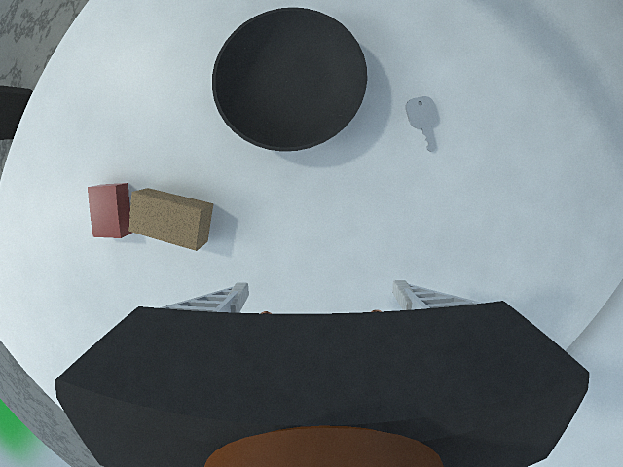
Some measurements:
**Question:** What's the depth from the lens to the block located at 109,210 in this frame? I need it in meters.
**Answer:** Around 0.237 meters.

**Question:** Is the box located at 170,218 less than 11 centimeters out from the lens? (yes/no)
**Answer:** no

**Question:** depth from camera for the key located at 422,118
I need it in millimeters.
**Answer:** 227 millimeters, roughly.

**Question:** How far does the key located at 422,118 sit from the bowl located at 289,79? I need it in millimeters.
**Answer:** Close to 118 millimeters.

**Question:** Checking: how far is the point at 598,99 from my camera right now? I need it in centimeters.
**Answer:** I'd say 20.7 centimeters.

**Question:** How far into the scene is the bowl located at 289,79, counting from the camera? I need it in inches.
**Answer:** Maybe 8.8 inches.

